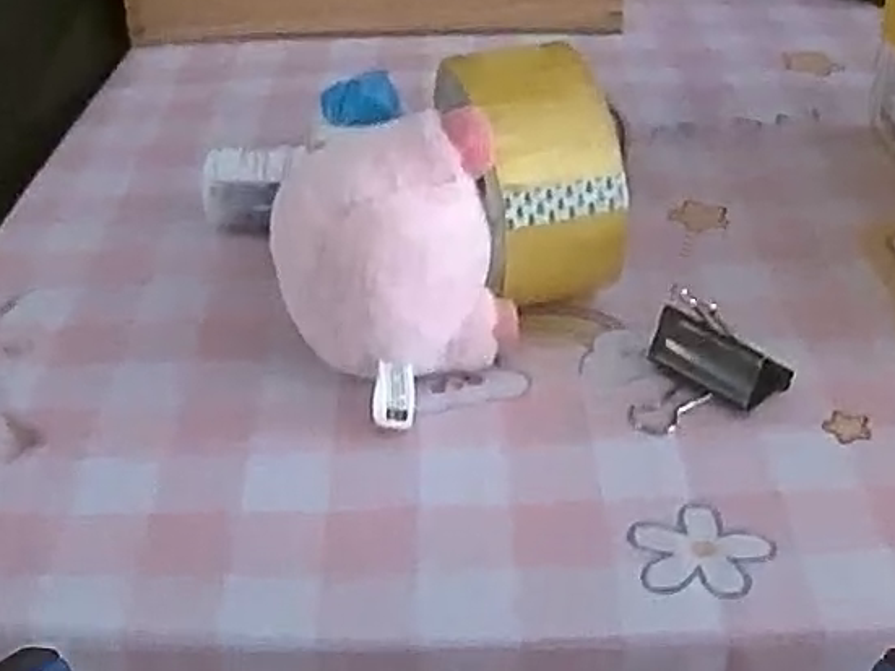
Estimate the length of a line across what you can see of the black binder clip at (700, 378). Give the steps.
Real span ~ 4.0 cm
Opposite edges: (647, 353), (757, 406)
Span in pixels = sqrt((757 - 647)**2 + (406 - 353)**2) = 122 px
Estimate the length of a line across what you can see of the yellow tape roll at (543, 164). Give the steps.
Real span ~ 8.9 cm
Opposite edges: (508, 47), (583, 300)
Span in pixels = sqrt((583 - 508)**2 + (300 - 47)**2) = 264 px
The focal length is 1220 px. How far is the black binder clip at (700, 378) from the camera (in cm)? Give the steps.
Depth = focal length * real span / span in pixels = 1220 * 4.0 / 122 = 40.0 cm
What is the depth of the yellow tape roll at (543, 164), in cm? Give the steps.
Depth = focal length * real span / span in pixels = 1220 * 8.9 / 264 = 41.1 cm
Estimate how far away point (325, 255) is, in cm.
36.1
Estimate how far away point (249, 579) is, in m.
0.323
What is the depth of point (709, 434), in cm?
36.9
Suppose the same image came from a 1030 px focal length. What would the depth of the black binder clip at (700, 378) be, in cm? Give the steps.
Depth = focal length * real span / span in pixels = 1030 * 4.0 / 122 = 33.8 cm
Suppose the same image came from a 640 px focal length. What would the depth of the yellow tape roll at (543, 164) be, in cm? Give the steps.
Depth = focal length * real span / span in pixels = 640 * 8.9 / 264 = 21.6 cm
